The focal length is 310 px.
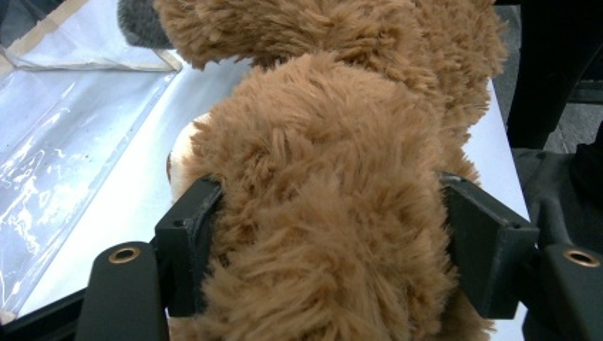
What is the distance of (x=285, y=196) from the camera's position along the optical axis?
2.95 inches

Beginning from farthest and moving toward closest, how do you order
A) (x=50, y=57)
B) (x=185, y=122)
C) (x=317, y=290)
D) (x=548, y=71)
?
(x=548, y=71)
(x=50, y=57)
(x=185, y=122)
(x=317, y=290)

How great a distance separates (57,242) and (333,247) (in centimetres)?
23.0

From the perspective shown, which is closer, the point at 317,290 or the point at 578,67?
the point at 317,290

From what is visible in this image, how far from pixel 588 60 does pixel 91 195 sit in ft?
1.801

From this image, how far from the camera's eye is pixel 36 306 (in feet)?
0.618

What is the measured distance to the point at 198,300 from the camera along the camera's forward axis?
7.2cm

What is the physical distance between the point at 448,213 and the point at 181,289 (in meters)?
0.072

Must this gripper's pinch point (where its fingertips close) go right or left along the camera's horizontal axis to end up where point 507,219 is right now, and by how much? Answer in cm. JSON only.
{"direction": "right", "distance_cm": 3.7}

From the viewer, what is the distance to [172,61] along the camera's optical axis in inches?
12.03

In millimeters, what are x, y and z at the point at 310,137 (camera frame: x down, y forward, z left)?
(-9, 78, -2)

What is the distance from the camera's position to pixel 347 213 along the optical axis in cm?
7.2

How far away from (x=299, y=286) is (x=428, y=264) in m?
0.032

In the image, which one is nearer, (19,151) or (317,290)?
(317,290)

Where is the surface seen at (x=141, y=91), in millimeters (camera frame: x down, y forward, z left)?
(-77, 298, 156)

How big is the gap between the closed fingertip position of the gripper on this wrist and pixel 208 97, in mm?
210

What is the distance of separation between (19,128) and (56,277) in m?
0.175

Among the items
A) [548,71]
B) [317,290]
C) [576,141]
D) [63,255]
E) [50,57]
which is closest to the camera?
[317,290]

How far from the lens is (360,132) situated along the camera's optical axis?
7.8cm

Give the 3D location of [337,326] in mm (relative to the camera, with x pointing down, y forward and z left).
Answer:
(32, 63, -7)

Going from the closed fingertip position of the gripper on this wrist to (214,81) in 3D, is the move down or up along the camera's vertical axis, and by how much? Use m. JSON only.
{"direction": "up", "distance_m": 0.093}

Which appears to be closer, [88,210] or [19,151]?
[88,210]

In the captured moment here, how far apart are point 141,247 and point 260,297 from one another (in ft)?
0.093

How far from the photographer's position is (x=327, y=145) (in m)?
0.077

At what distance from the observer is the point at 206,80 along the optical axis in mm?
299

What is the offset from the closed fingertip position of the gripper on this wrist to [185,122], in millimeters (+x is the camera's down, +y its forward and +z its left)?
(-49, 154, 110)

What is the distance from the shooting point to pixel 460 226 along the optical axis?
0.082 meters
